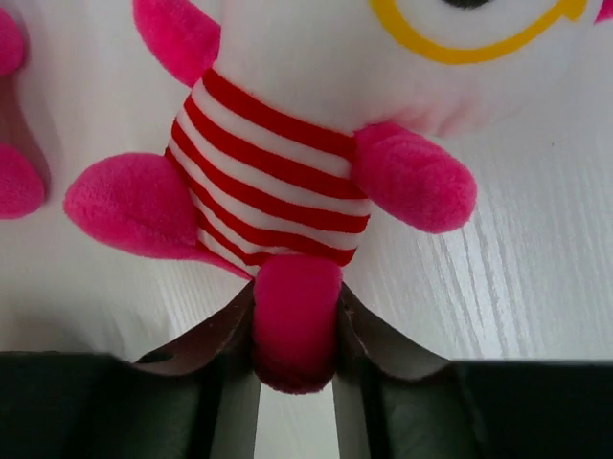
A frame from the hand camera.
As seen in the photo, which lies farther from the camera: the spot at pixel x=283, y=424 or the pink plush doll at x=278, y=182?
It would be the spot at pixel x=283, y=424.

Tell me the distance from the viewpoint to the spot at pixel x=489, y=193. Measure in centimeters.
16.3 cm, roughly.

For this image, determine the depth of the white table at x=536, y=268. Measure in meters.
0.163 m or so.

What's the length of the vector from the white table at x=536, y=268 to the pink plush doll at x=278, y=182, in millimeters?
They're about 125 mm apart.

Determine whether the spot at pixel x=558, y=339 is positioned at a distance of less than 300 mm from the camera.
Yes

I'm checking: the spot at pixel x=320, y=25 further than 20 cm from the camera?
No

